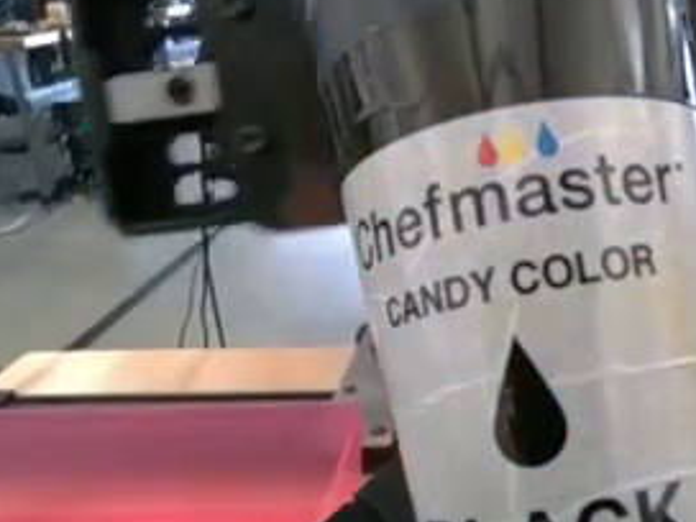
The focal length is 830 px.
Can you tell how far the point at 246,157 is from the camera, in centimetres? It's roughly 16.5 cm from the lens.
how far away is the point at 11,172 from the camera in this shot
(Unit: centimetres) Approximately 473.2 cm.
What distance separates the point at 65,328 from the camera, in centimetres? 306.9 cm from the camera.
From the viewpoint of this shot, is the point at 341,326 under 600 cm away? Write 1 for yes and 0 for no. 1
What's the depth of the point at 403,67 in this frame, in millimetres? About 61 mm from the camera.
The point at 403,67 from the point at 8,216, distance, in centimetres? About 475.7 cm.
